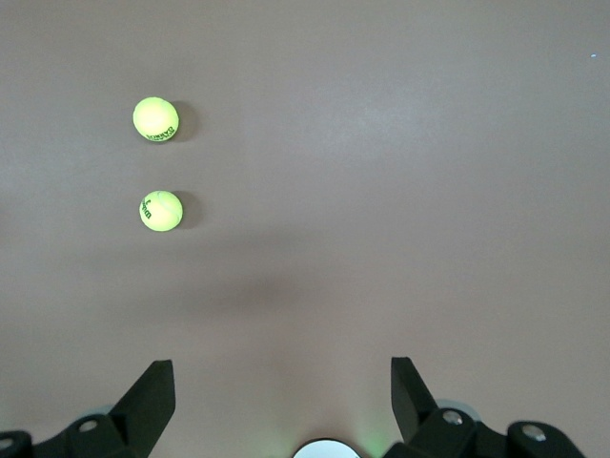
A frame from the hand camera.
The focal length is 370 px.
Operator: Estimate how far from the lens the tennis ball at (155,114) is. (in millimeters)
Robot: around 564mm
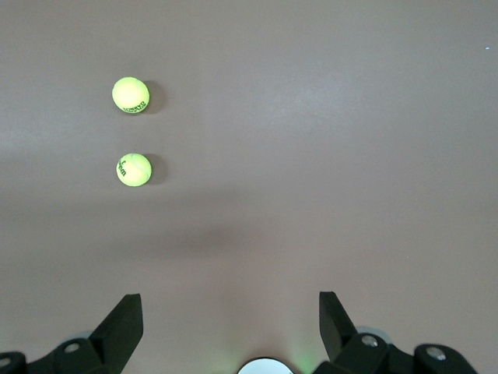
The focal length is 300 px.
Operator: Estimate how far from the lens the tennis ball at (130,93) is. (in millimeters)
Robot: around 566mm
